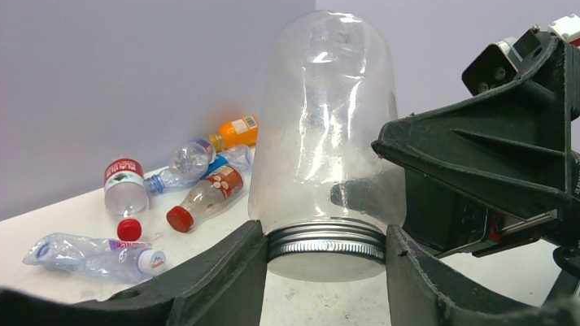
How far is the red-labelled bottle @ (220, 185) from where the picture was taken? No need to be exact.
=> about 60 cm
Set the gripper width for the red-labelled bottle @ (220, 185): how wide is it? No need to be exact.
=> about 6 cm
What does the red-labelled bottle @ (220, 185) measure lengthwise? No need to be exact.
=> about 14 cm
